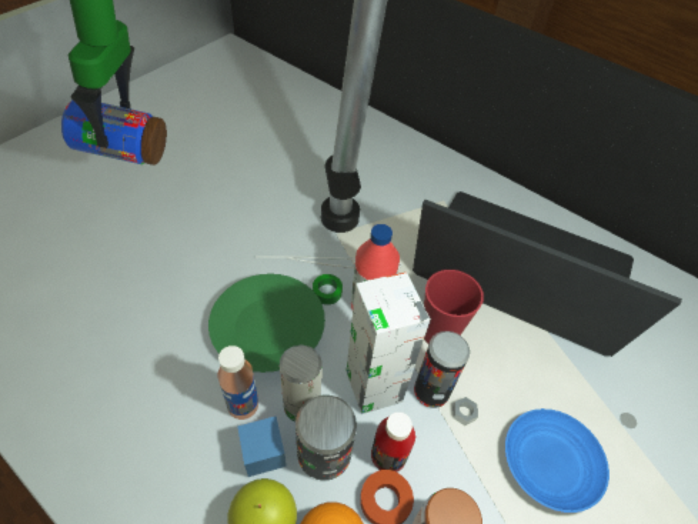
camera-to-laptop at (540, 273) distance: 72.7 cm.
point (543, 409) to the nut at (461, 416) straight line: 11.5 cm.
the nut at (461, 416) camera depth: 73.8 cm.
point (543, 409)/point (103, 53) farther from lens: Point (543, 409).
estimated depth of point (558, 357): 82.5 cm.
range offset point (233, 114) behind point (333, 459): 54.6 cm.
